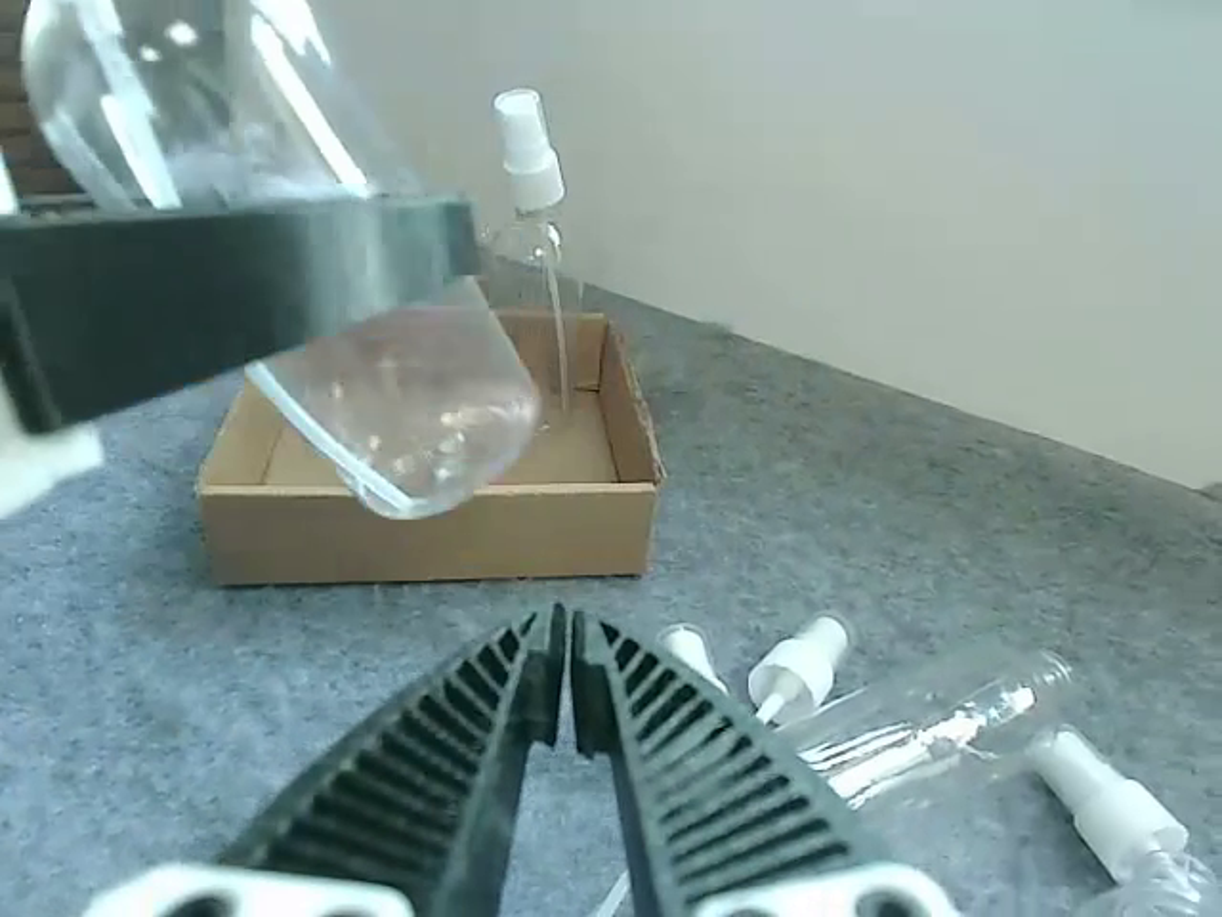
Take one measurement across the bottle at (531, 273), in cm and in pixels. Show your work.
True size ≈ 15.1 cm
Opposite edges: (501, 93), (557, 423)
Apparent size = √((557 - 501)² + (423 - 93)²) = 335 px
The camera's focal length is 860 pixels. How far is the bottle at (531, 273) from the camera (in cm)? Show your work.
Distance = focal length × true size / apparent size = 860 × 15.1 / 335 = 38.8 cm
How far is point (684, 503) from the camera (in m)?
0.371
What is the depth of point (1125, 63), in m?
0.363
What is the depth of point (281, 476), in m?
0.360
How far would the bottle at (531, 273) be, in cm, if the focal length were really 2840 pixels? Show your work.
Distance = focal length × true size / apparent size = 2840 × 15.1 / 335 = 128.0 cm
